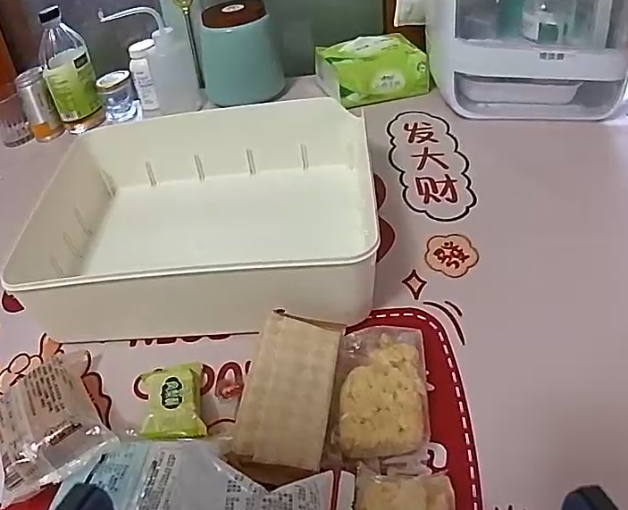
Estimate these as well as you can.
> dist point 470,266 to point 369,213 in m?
0.125 m
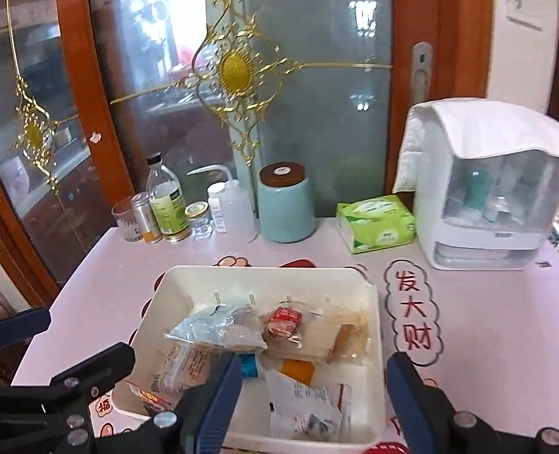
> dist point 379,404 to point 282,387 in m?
0.112 m
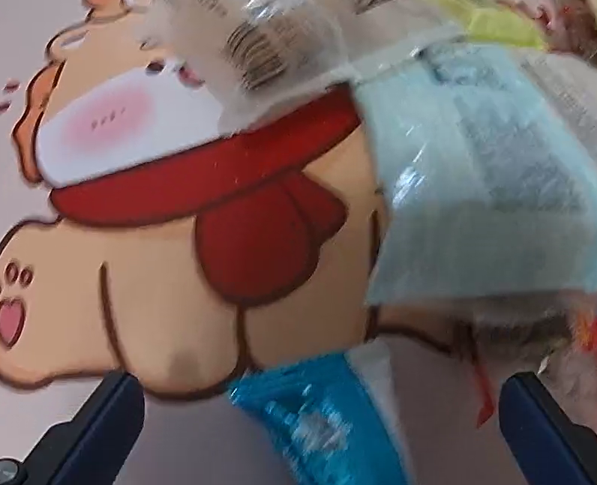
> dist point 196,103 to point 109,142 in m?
0.042 m
